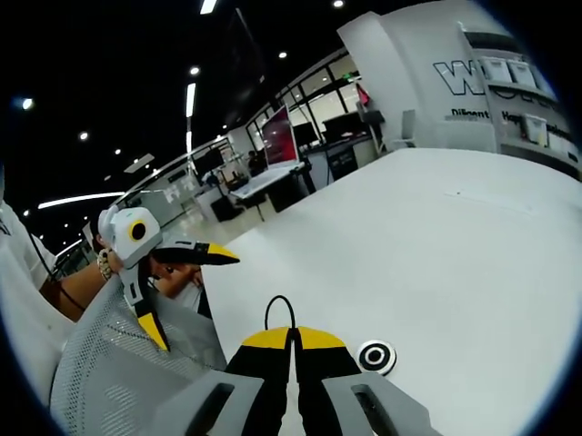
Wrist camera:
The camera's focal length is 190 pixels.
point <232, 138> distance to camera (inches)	168
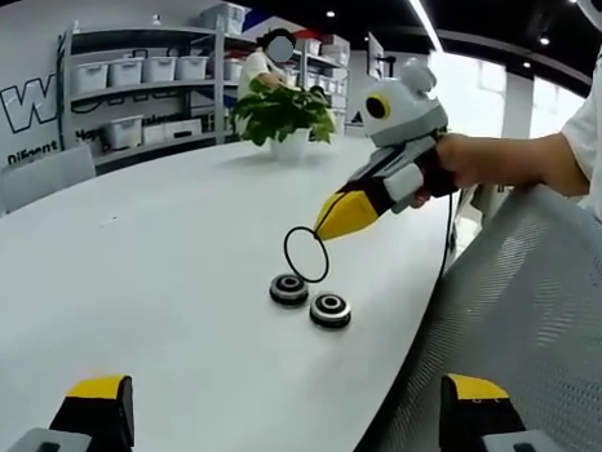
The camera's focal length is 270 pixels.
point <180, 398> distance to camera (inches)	7
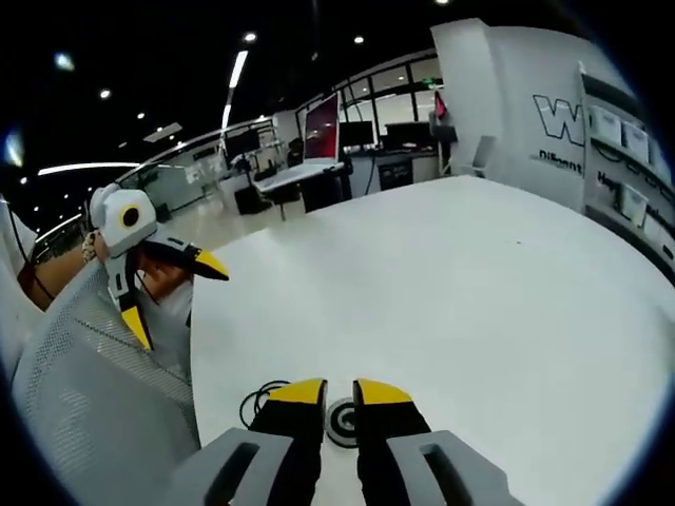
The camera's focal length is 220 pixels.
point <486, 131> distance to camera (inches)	52
